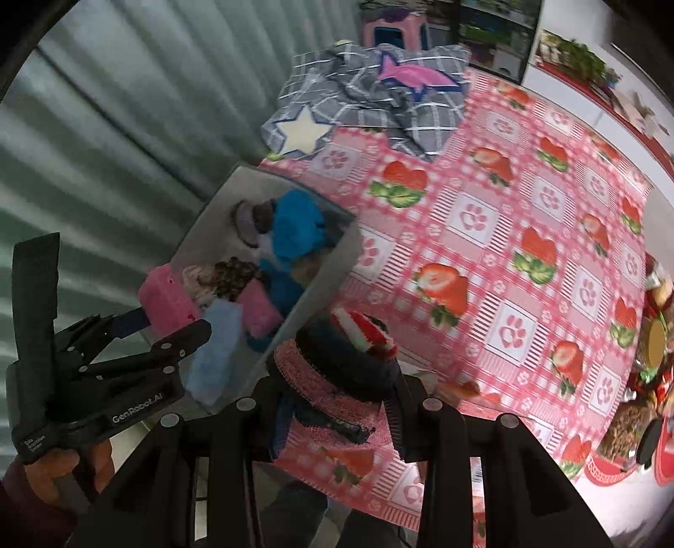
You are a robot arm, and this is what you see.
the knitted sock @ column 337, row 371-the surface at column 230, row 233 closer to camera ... knitted sock @ column 337, row 371
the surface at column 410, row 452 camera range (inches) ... 2.7
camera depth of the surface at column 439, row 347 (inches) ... 12.3
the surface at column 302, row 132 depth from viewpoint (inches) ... 15.9
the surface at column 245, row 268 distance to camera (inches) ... 13.5
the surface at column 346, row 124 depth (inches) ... 15.5
